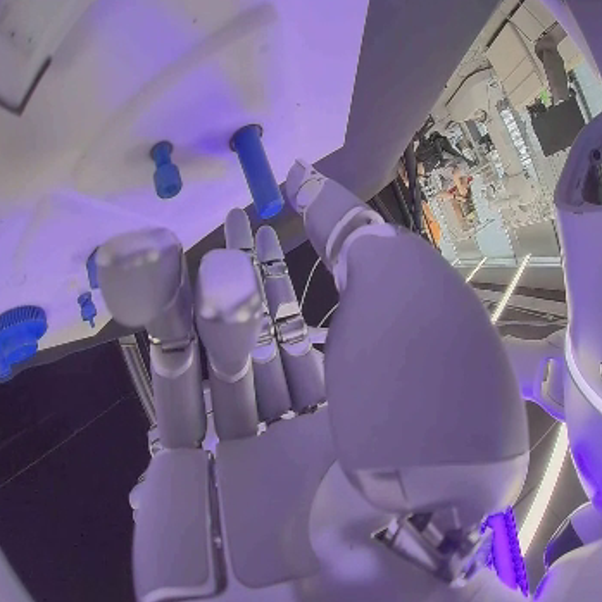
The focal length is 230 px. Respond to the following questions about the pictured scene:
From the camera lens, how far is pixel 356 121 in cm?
18.6

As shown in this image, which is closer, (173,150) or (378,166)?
(173,150)

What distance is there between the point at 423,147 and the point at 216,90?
286.5 centimetres

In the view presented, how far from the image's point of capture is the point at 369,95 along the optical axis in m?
0.155

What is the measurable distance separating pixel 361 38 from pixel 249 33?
0.229 feet

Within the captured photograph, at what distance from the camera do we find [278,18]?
68 mm

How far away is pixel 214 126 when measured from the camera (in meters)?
0.108

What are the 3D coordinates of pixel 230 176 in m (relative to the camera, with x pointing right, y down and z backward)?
(-0.055, -0.074, -0.163)

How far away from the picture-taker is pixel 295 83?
4.30 inches

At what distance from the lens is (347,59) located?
10.7 centimetres

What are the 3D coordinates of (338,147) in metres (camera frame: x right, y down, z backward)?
(0.037, -0.129, -0.220)

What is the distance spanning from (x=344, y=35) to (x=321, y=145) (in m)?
0.108

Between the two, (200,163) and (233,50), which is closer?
(233,50)

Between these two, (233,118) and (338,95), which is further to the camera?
(338,95)

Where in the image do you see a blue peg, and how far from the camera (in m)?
(254, 171), 0.121 m

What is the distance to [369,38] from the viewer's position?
9.7 cm

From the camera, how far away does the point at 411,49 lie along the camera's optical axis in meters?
0.115

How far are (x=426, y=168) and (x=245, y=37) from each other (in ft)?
9.515
